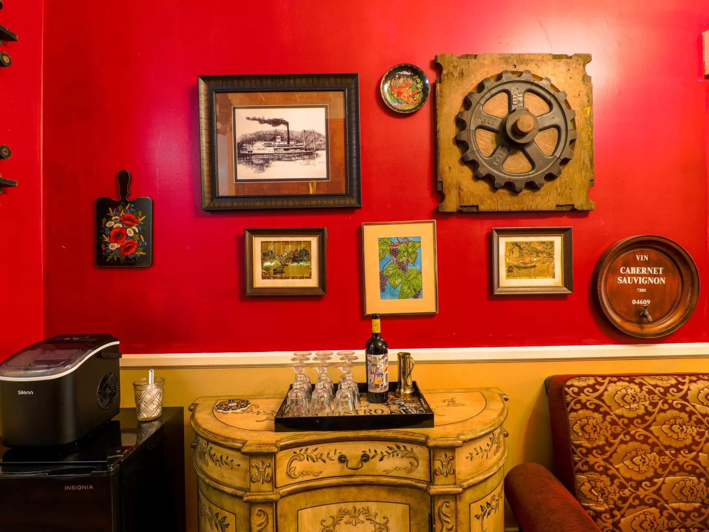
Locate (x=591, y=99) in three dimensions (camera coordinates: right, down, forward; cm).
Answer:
(121, -85, 206)

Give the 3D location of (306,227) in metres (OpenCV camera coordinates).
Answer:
(-0.25, -0.20, 2.07)

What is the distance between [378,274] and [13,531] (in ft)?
5.56

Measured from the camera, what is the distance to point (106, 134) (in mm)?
2064

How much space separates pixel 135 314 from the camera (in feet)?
6.79

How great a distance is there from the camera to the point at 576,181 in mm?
2059

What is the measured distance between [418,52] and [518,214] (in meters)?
0.99

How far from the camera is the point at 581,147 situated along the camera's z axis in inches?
81.1

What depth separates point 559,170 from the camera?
2.03 m

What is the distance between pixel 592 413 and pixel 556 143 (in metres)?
1.31

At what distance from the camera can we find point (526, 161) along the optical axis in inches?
80.6

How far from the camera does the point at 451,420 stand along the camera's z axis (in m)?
1.62

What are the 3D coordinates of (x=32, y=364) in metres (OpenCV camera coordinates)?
(-1.19, 0.36, 1.49)

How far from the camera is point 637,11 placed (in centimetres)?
208

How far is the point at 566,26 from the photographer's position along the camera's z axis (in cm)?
208

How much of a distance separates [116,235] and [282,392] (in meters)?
1.17

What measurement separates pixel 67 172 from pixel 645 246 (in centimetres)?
300

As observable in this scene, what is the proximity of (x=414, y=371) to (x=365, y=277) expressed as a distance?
0.55 meters
